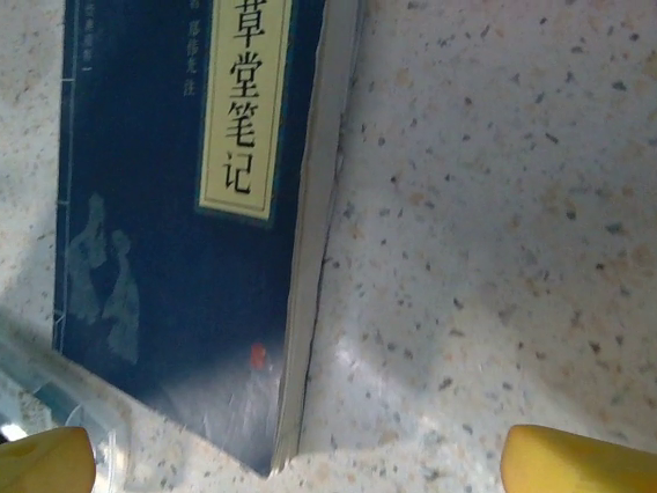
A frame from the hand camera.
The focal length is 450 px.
- Given the gripper's current pointing direction, how far ahead of the fingertips is the yellow title label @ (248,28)? Use centimeters.
- 7.4 cm.
- What is the forward (approach-axis) distance from the jaw tips to the dark blue book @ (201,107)? Use centimeters.
- 7.9 cm.
- Can you confirm the jaws are lined up with the dark blue book to within 4 cm?
- No.
- What's the vertical misalignment between the gripper heading and the yellow title label, seen in the wrist cam? Use centimeters.
- Up 8.0 cm.
- How much do the fingers need to go left or right to get in line with the yellow title label? Use centimeters.
- Left 1.3 cm.
